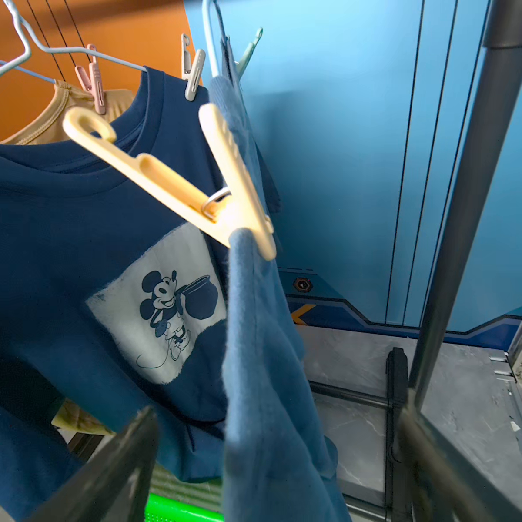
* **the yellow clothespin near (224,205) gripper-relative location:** left 2.0 cm; up 5.5 cm; forward 3.9 cm
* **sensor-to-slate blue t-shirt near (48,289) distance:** 27.7 cm
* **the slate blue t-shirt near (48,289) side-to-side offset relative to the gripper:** left 22.1 cm
